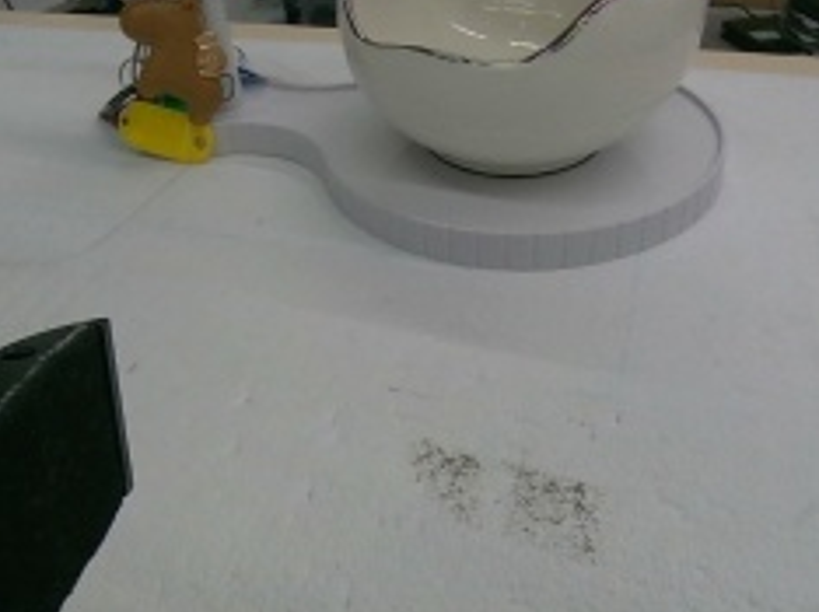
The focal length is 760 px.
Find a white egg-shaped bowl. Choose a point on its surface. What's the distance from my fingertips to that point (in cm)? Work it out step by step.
Where the fingertips would meet: at (462, 361), depth ≈ 11.2 cm
White egg-shaped bowl: at (516, 33), depth ≈ 32.7 cm
Ahead = object depth - fingertip depth = 32.7 - 11.2 = 21.5 cm
Right of the fingertips ≈ 4.0 cm
Down from the fingertips ≈ -12.9 cm
Straight-line distance = √(ahead² + right² + down²) = √(21.5² + 4.0² + (-12.9)²) = 25.4 cm
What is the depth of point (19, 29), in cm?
51.5
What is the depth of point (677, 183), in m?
0.288
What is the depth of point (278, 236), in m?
0.297
